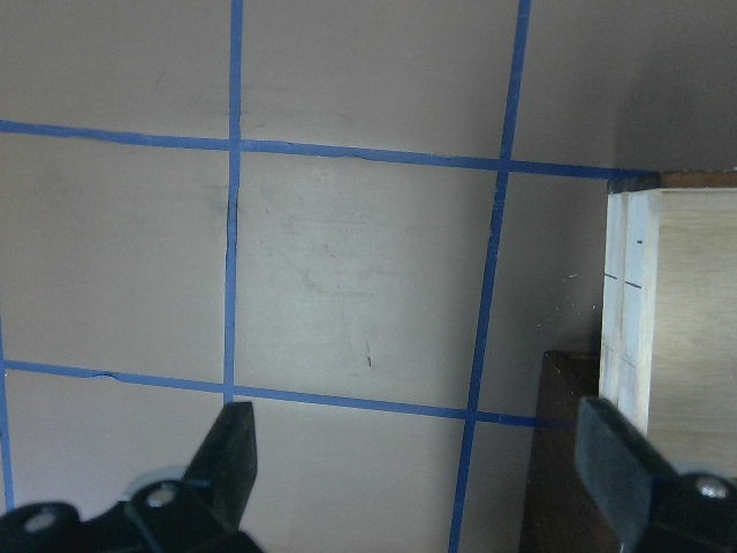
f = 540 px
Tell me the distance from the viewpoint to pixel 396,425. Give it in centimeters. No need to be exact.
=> 53 cm
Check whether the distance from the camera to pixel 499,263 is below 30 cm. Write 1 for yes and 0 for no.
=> 0
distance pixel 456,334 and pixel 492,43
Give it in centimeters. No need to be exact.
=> 26 cm
